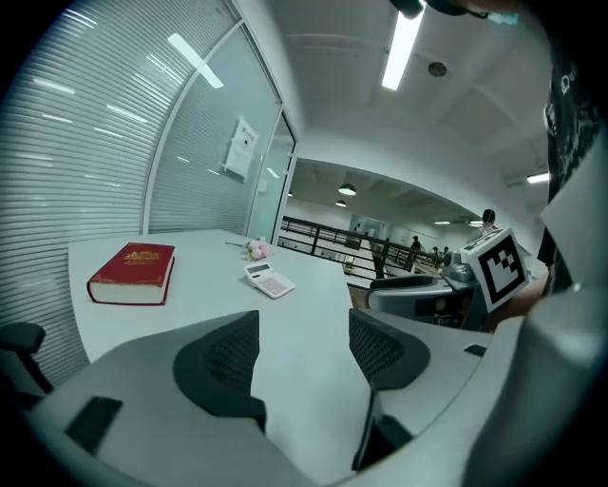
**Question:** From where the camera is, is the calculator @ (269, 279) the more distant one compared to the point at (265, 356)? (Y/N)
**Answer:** Y

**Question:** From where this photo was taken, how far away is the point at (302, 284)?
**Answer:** about 52 centimetres

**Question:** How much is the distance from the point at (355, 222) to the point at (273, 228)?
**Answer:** about 270 centimetres

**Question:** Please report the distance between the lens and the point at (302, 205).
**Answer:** about 434 centimetres

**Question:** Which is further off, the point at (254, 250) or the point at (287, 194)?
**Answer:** the point at (287, 194)

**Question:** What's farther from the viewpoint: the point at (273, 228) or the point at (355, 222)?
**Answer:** the point at (355, 222)

